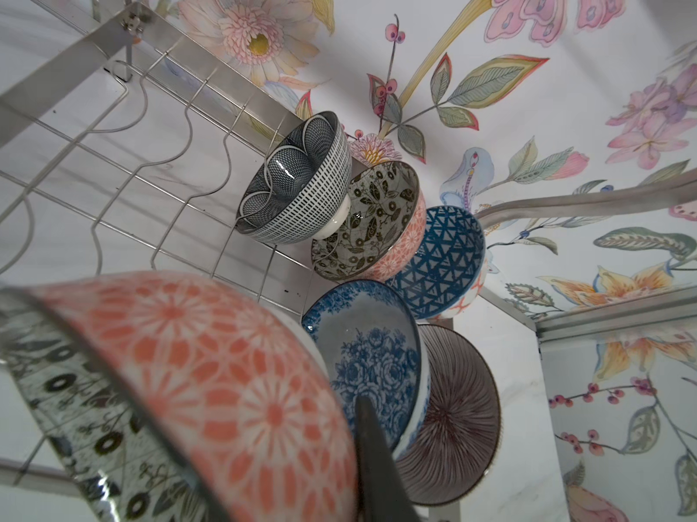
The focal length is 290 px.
Would pixel column 15, row 504 be more than 40 centimeters from the camera in this shot? Reply YES or NO.
Answer: NO
Is pixel column 510, row 132 less than 52 centimeters out from the lens? Reply YES or NO.
Answer: YES
Distance, pixel column 510, row 132 to pixel column 316, row 41, in centimetres? Just the number.
Answer: 22.9
Which is more close to camera, pixel column 316, row 41 or pixel column 157, row 27?
Answer: pixel column 157, row 27
Which is nearest the camera out of pixel column 519, row 246 and pixel column 1, row 75?
Answer: pixel column 1, row 75
